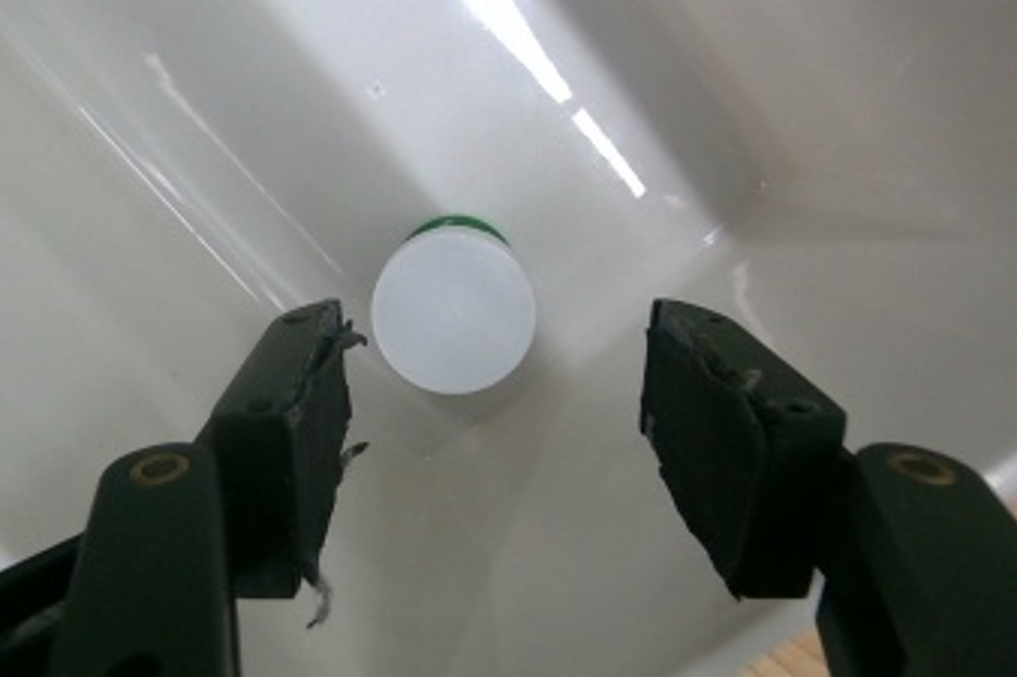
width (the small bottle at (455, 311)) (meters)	0.039
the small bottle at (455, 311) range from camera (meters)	0.155
